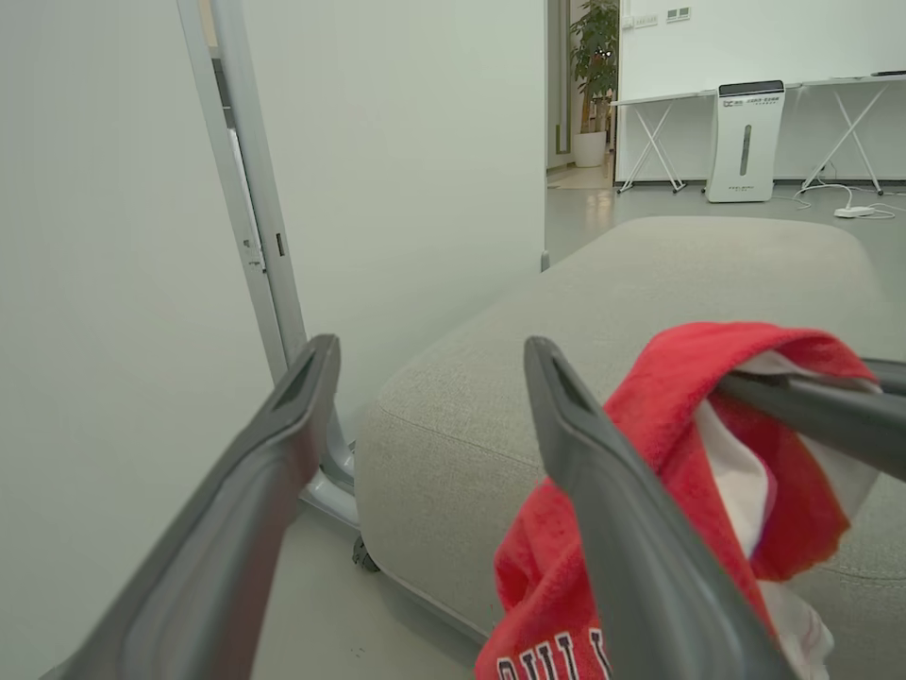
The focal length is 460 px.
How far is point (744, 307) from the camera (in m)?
0.588
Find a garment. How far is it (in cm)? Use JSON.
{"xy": [767, 489], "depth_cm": 13.4}
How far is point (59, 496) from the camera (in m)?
0.514
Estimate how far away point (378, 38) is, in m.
0.788
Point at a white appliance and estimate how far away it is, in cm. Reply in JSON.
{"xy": [750, 100], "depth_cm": 278.1}
